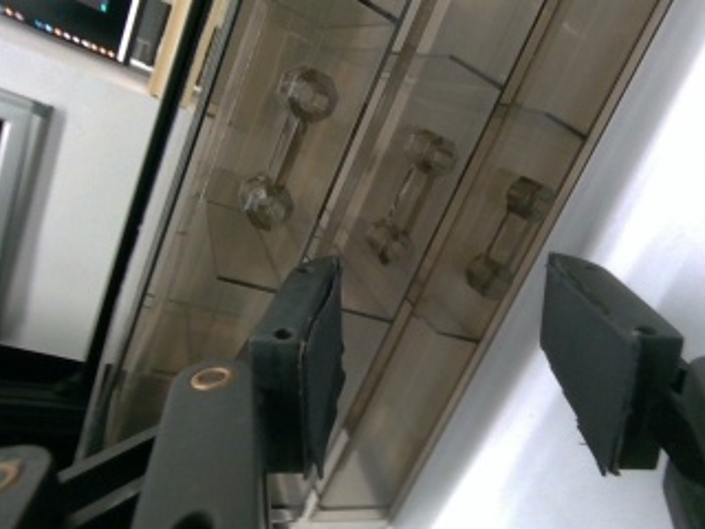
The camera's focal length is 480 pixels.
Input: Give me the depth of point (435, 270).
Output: Point (435, 270) sits about 13.3 centimetres away.
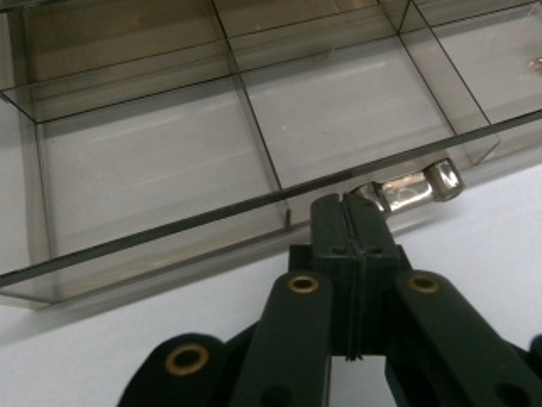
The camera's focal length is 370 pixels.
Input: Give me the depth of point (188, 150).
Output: Point (188, 150) sits about 13.6 centimetres away.
